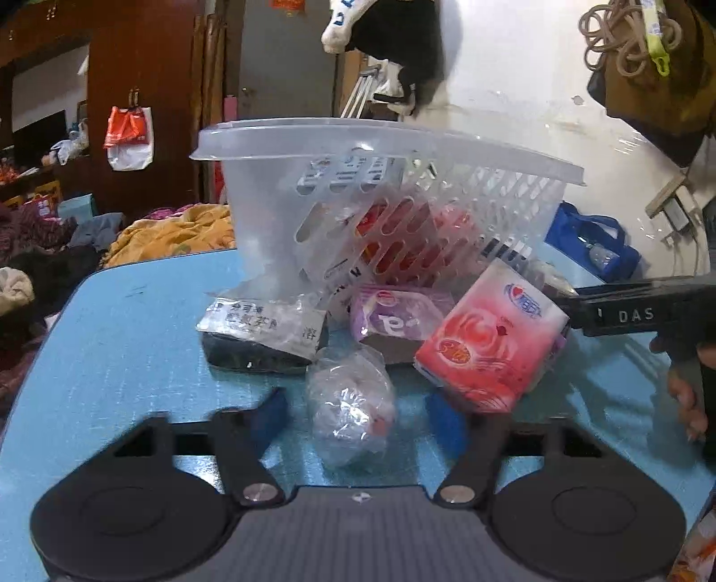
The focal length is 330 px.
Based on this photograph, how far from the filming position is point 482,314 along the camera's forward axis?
0.149 meters

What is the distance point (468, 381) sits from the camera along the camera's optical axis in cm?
14.1

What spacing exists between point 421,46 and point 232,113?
1.682 metres

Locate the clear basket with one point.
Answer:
[251,143]

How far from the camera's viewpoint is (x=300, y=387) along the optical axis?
0.174 metres

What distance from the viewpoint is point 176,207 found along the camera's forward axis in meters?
2.005

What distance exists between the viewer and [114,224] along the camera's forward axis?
1.031m

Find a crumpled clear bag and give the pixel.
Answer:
(349, 403)

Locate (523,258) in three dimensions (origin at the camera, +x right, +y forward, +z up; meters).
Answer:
(0.131, 0.238, 0.047)

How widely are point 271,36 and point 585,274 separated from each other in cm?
263.7

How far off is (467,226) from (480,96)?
104.4cm

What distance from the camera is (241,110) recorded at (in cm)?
204.7

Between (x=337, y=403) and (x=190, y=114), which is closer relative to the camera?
(x=337, y=403)

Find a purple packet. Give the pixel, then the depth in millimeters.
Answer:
(394,314), 178 millimeters

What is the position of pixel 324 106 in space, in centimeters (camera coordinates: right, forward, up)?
(-26.4, 227.0, 168.5)

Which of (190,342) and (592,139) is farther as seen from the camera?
(592,139)

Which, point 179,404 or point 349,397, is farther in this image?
point 179,404

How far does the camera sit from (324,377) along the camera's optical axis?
0.140 metres

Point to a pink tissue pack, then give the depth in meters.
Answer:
(488,345), 0.144 meters

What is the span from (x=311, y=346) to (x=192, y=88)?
2.327 m

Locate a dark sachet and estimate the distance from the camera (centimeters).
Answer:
[264,331], 17.3 centimeters

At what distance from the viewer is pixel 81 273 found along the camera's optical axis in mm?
760

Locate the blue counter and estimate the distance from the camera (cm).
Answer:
(112, 340), 19.0 cm
